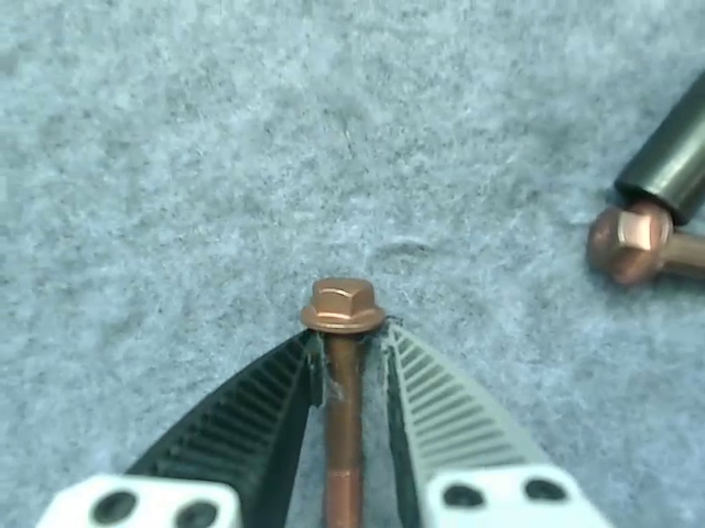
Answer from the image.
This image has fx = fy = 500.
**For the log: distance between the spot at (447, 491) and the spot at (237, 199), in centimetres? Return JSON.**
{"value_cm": 8.7}

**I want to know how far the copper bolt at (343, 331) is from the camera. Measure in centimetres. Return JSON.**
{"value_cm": 11.2}

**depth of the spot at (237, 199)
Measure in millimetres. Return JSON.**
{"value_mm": 130}

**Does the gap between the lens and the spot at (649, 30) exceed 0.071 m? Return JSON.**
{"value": true}

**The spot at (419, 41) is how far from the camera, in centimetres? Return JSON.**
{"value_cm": 12.1}

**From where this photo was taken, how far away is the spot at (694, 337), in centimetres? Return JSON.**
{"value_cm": 12.2}

